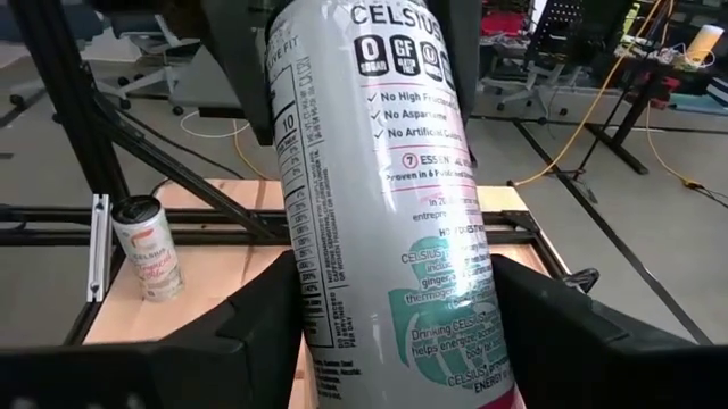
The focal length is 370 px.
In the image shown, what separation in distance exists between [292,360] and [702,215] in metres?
3.22

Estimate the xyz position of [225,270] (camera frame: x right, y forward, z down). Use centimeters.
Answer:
(-23.1, 58.5, 10.7)

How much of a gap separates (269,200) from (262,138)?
641mm

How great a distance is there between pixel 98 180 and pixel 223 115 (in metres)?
0.44

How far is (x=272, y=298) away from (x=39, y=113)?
314.1cm

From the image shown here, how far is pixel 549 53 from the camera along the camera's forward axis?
6.567 ft

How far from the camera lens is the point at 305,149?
0.09 metres

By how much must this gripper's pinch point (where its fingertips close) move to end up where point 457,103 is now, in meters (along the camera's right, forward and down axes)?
(0.017, 0.007, -0.050)

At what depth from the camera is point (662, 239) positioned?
2.16m

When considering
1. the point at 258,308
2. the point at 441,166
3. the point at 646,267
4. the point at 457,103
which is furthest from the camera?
the point at 646,267

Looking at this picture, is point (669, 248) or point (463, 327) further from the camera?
point (669, 248)

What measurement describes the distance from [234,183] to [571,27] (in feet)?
6.51

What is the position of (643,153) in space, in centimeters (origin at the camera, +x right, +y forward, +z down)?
(221.9, 297.7, -40.7)

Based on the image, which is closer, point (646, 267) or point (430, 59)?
point (430, 59)

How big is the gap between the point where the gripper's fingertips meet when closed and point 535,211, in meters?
2.30

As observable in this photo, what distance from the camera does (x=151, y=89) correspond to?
105.37 inches

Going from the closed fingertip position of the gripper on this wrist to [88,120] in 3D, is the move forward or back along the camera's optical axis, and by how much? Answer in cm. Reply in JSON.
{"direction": "forward", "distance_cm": 34.9}

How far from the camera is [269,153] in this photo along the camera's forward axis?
2301 millimetres

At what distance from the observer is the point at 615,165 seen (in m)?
2.78

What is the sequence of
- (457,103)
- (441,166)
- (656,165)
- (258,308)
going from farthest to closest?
(656,165) → (457,103) → (441,166) → (258,308)

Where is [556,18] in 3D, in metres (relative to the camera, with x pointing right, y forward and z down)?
(0.961, 1.891, -0.960)

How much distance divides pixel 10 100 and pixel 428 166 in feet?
10.90

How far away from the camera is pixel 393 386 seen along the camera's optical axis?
80mm

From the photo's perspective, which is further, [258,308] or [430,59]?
[430,59]

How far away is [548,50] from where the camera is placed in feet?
6.53

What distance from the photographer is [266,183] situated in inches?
30.21

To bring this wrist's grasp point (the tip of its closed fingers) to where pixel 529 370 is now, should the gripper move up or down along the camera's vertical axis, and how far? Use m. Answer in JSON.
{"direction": "down", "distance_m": 0.018}
